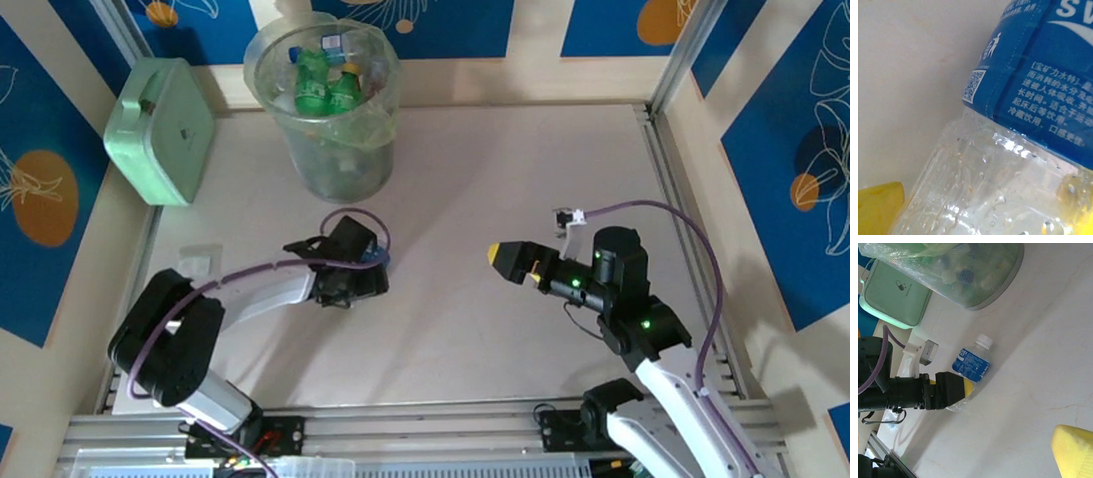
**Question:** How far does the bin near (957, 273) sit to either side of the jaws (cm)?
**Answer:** 0.8 to the right

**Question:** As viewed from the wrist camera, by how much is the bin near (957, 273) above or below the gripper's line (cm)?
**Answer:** 5.7 up

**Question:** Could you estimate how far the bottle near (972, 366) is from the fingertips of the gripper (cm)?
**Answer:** 28.5

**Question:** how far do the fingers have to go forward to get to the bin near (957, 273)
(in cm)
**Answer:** 36.7

